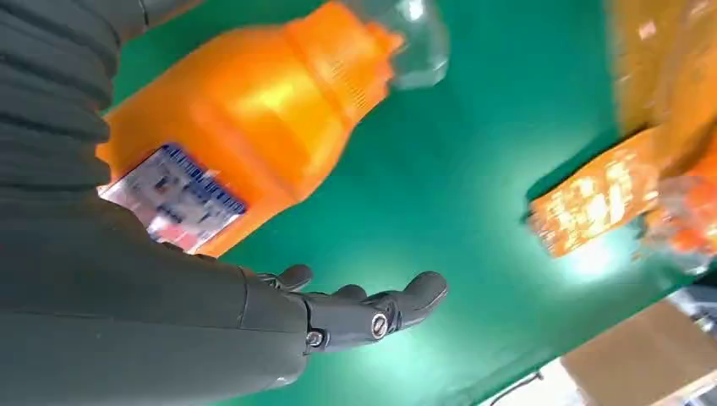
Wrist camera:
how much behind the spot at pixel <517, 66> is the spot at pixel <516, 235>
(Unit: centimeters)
13.0 cm.
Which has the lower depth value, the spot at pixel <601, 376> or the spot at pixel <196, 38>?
The spot at pixel <196, 38>.
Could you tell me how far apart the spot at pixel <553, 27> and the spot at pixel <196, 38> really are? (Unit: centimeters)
21.0 cm.
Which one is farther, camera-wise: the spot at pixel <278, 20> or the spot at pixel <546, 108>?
The spot at pixel <546, 108>.
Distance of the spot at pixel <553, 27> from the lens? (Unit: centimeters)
22.6 cm.
